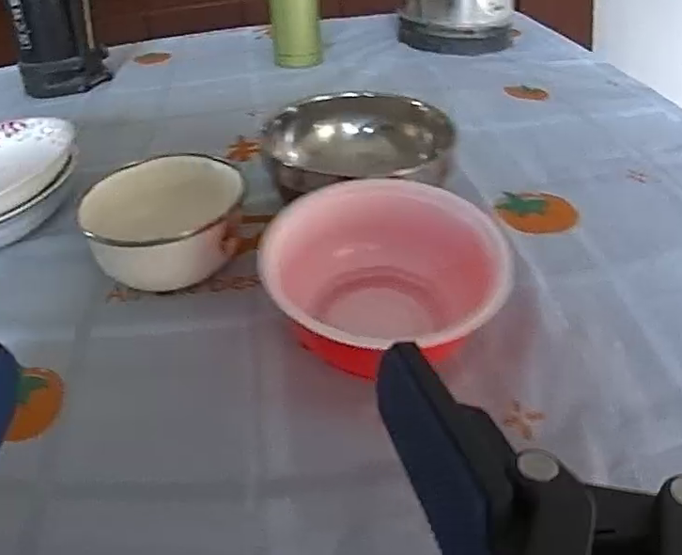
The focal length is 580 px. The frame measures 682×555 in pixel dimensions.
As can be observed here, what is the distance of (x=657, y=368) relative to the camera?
0.887 ft

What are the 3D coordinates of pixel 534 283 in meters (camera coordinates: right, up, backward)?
(0.115, -0.006, -0.329)

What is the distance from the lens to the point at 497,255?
26.7 centimetres

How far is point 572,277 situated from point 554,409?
10.3cm

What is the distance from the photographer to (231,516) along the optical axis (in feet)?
0.717

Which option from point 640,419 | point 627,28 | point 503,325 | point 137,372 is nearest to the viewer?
point 640,419

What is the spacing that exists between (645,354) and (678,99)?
2.117 metres

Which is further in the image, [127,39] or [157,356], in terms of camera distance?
[127,39]

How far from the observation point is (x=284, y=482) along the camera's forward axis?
233 millimetres

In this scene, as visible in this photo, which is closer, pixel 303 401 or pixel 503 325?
pixel 303 401

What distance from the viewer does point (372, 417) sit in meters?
0.260

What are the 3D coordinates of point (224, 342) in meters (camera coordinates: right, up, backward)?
(-0.061, -0.035, -0.299)

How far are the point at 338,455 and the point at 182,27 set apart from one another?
90.79 inches

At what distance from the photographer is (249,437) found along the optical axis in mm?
251

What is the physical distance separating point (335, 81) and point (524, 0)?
2.097 meters

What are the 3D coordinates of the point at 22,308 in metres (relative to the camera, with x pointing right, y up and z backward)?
(-0.195, -0.023, -0.319)

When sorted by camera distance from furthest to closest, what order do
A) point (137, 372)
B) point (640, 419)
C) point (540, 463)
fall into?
point (137, 372)
point (640, 419)
point (540, 463)

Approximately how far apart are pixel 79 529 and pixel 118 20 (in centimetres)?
236.5

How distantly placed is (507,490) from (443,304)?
0.747 ft

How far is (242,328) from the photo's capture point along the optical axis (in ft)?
1.009

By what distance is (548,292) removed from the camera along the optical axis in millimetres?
323

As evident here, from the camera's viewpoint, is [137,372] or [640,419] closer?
[640,419]

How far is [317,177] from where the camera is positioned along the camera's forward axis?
0.317m
